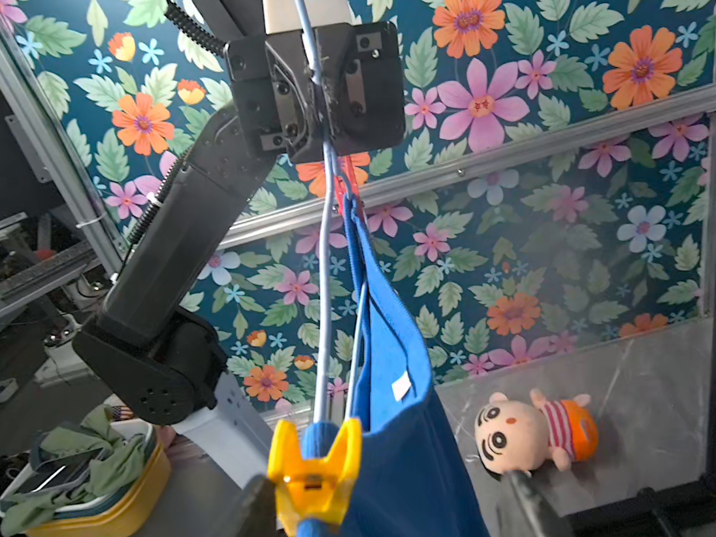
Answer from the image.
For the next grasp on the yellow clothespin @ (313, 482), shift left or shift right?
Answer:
left
